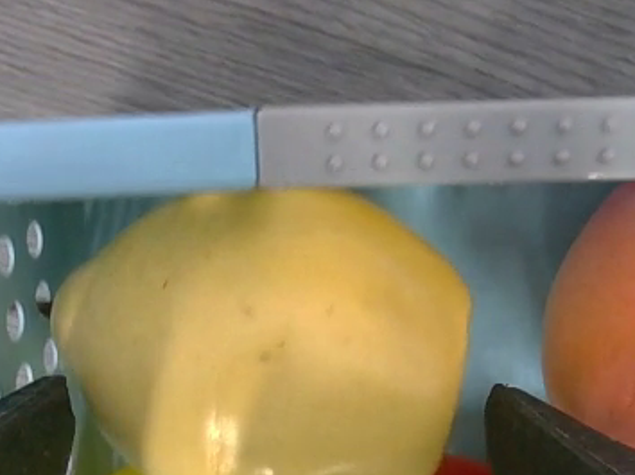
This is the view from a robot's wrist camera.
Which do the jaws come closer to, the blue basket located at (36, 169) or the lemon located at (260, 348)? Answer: lemon
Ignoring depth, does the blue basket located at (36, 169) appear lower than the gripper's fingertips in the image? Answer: no
